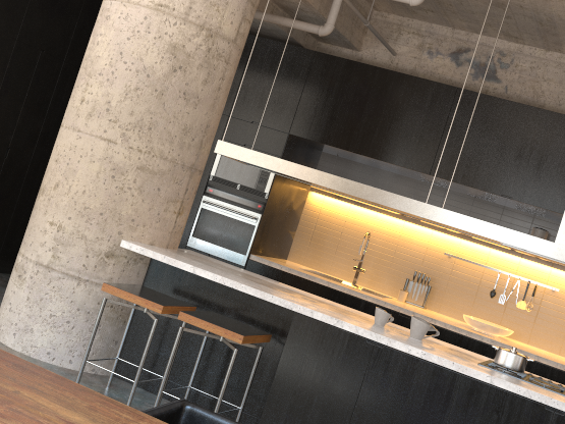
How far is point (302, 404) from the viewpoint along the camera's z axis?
5518 mm

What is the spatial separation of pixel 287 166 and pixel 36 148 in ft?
12.6

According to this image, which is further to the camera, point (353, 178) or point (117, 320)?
point (353, 178)

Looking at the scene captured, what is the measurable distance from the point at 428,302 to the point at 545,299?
115cm

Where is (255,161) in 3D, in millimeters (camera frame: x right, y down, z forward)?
(-183, -338, 6047)

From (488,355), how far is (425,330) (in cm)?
227

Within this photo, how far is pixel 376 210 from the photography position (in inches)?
370

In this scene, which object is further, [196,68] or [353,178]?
[353,178]

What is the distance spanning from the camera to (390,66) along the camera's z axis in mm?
9511

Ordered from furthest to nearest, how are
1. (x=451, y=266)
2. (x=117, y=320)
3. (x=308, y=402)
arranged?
(x=451, y=266) → (x=117, y=320) → (x=308, y=402)

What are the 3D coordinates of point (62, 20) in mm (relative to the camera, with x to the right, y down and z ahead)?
(-2104, -1830, 8688)

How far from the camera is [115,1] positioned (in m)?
6.32

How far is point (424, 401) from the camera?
5254 mm

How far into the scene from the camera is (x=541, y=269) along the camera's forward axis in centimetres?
872

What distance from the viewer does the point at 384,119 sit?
8.40m

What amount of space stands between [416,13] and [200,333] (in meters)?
4.94

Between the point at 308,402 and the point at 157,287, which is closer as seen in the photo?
the point at 308,402

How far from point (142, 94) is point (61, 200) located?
0.91m

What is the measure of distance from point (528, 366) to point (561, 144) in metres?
1.94

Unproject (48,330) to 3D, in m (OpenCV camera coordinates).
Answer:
(-1.58, 0.80, 6.20)

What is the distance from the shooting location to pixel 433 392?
17.2 feet

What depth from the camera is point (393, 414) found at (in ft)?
17.4

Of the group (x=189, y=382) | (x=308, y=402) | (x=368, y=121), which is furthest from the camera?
(x=368, y=121)
